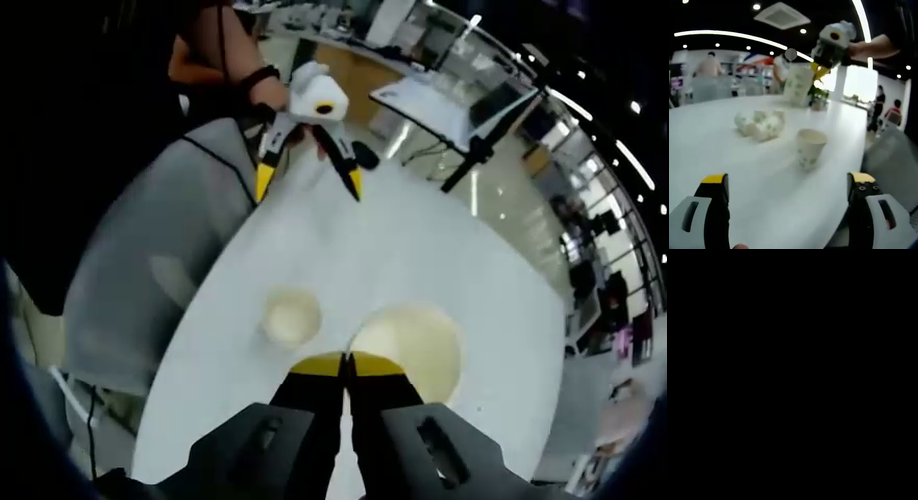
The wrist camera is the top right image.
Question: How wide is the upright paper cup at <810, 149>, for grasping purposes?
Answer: 2.2 inches

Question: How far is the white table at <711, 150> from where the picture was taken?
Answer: 10.9 inches

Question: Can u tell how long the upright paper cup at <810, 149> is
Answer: 4.0 inches

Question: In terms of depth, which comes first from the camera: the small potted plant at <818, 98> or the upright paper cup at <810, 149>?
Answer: The upright paper cup

